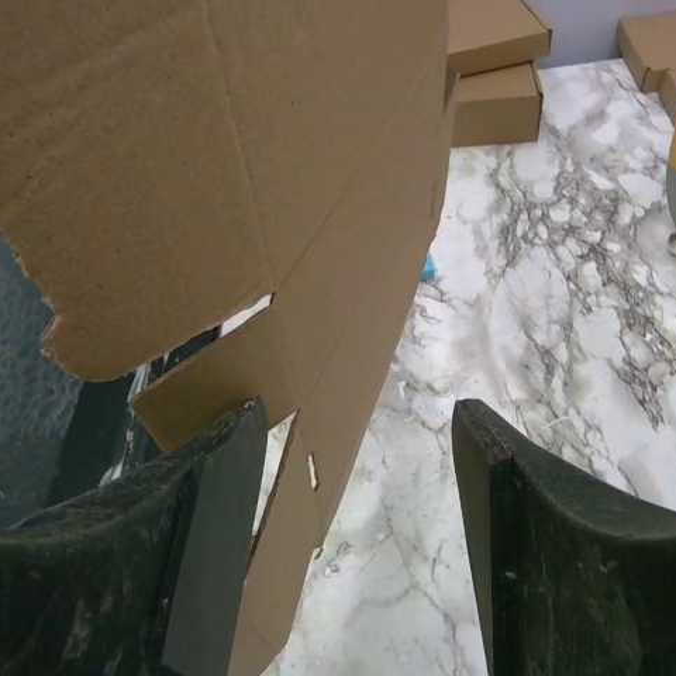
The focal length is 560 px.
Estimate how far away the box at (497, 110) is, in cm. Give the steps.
Actual size ≈ 8.4 cm
Endpoints: (494, 70), (500, 143)
Size in pixels = √((500 - 494)² + (143 - 70)²) = 73 px
Depth = focal length × actual size / size in pixels = 560 × 8.4 / 73 = 64.4 cm
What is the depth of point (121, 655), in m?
0.07
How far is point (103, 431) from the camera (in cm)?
50.0
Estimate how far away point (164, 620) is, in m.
0.08
